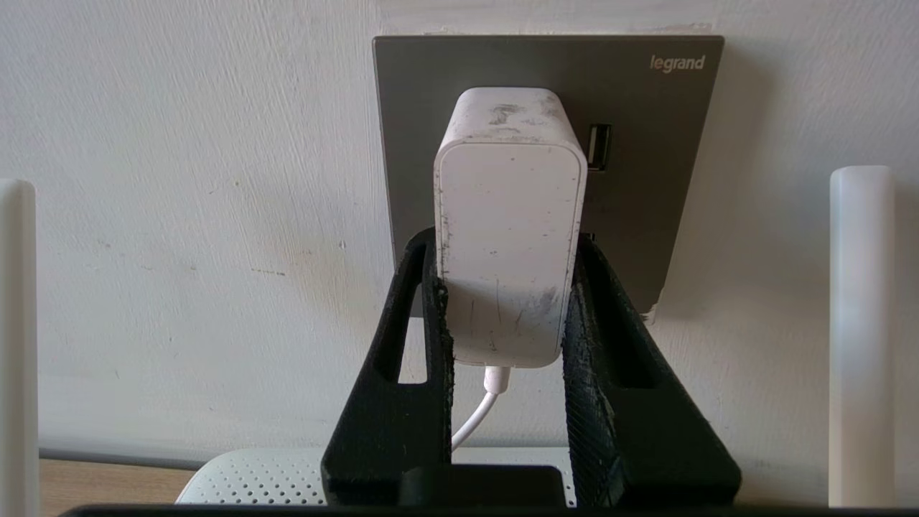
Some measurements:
> I need the width of the adapter @ 509,230. Measure in centimeters.
3.1 centimetres
> What's the camera depth reading for the socket @ 646,179 in centimeters?
13.8 centimetres
> Actual length of the adapter @ 509,230, please. Measure in centimeters.
7.2 centimetres
